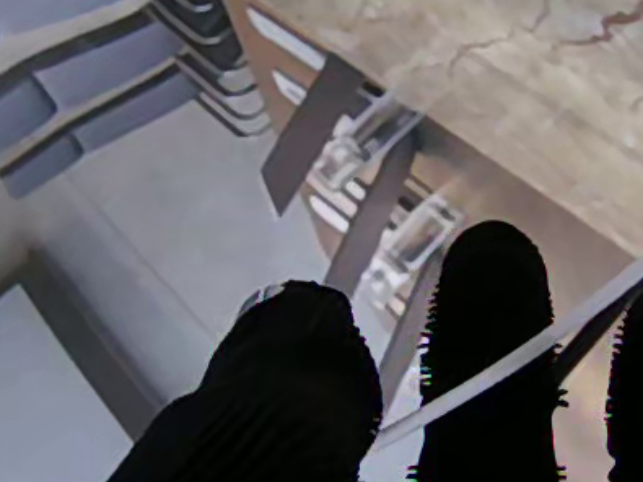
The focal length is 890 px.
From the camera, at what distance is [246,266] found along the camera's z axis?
688 millimetres

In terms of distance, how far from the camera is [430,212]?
24.80 inches

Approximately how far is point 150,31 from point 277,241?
329mm

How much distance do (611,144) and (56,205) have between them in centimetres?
56.0

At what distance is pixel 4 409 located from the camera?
0.723 meters

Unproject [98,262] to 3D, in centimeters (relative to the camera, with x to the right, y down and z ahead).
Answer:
(-17.6, 1.8, 76.1)

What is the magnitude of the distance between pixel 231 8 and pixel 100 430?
1.378ft

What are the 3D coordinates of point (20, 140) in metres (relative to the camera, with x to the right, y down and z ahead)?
(-0.277, -0.094, 0.897)

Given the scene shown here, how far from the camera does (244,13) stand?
2.849 feet

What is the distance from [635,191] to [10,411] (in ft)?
1.684

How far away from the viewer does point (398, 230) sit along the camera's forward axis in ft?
2.080

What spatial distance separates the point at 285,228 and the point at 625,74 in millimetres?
390

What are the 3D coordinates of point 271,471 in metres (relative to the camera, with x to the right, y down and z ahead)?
(-0.004, 0.019, 0.075)

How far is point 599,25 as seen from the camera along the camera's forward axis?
0.313m

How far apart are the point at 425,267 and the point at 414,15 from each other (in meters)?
0.195

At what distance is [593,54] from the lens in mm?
337

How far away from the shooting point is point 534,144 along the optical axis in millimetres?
475

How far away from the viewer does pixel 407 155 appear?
668mm
